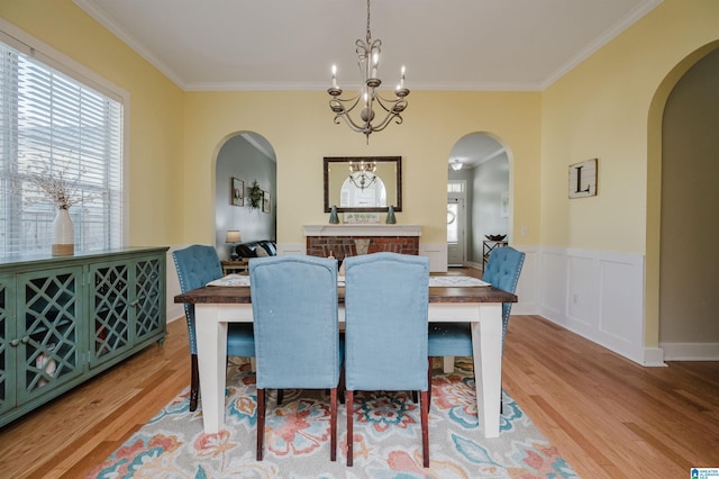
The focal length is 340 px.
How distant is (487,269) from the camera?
7.98ft

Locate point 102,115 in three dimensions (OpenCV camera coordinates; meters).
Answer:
(-2.27, -1.10, 3.00)

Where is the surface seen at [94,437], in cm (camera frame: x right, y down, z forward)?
(-138, 104, 177)

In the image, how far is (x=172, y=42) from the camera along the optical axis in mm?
3295

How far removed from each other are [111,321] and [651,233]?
13.9 feet

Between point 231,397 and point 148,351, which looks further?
point 148,351

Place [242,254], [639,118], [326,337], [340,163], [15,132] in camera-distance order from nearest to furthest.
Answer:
[326,337] → [15,132] → [639,118] → [340,163] → [242,254]

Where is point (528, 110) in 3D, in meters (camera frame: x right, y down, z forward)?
(2.13, -1.62, 4.27)

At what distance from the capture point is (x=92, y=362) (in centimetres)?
231

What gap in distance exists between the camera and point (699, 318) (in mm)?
2826

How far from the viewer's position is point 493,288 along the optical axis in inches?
81.7

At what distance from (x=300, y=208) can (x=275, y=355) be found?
289cm

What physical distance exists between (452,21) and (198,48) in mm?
2462

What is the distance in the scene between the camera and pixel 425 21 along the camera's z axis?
9.64ft

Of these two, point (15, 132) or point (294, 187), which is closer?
point (15, 132)

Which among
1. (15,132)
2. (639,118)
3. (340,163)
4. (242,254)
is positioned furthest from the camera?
(242,254)

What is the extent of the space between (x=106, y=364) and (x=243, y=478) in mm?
1591

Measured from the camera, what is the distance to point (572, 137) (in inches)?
144

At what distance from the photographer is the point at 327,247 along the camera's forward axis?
423cm

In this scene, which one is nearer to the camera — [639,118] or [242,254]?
[639,118]

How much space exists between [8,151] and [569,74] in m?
4.99

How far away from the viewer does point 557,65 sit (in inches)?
148

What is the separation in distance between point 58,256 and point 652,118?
14.5ft
